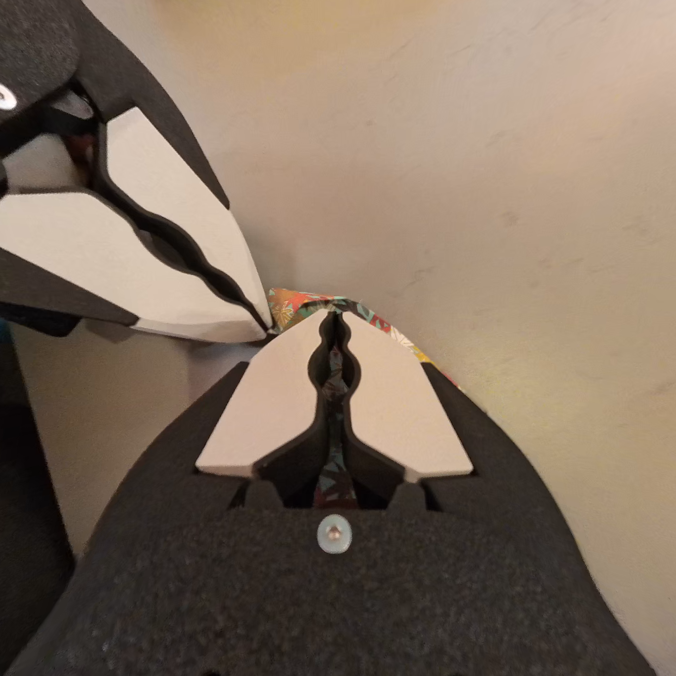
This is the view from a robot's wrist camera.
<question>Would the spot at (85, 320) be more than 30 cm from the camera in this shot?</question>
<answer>no</answer>
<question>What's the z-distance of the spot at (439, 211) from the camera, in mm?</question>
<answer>149 mm</answer>
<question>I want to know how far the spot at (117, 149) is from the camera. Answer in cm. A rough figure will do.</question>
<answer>9 cm</answer>
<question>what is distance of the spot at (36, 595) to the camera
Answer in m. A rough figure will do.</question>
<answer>0.12 m</answer>
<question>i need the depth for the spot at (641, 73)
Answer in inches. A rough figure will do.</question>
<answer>6 in</answer>
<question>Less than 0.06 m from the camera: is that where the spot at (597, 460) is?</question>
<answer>no</answer>
